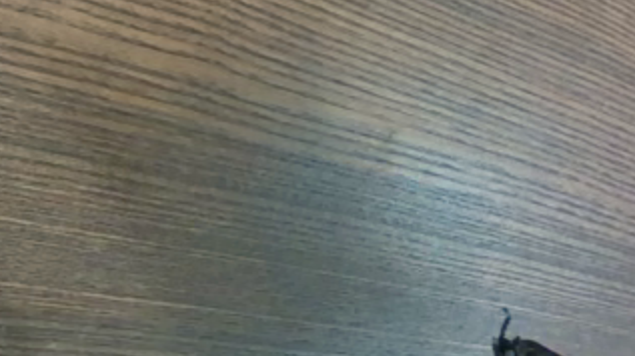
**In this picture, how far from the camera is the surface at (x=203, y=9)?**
15.6 cm

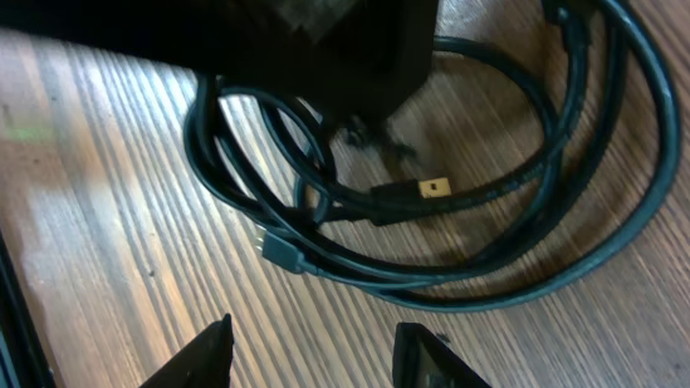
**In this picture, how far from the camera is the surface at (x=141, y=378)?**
22.2 cm

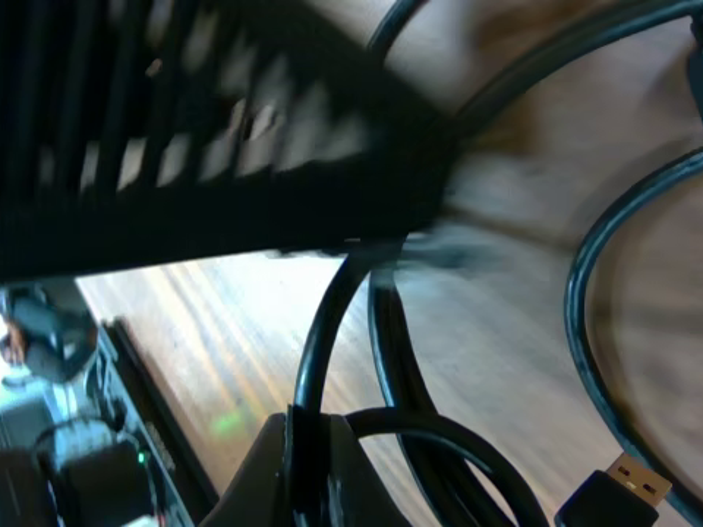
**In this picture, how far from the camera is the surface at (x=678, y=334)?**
13.4 cm

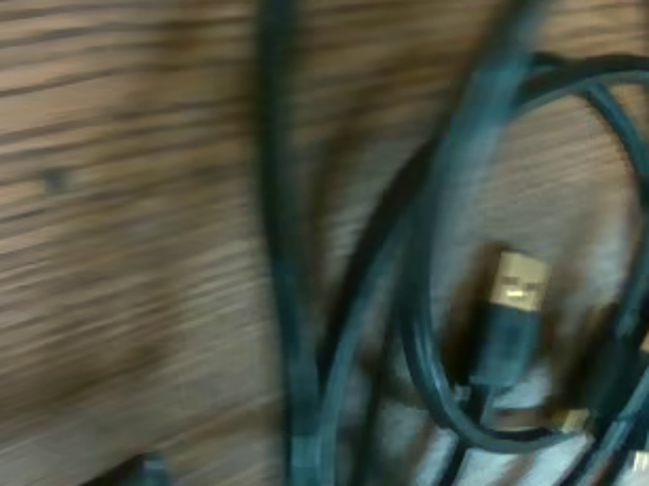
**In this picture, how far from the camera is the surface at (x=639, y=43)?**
16.1 cm

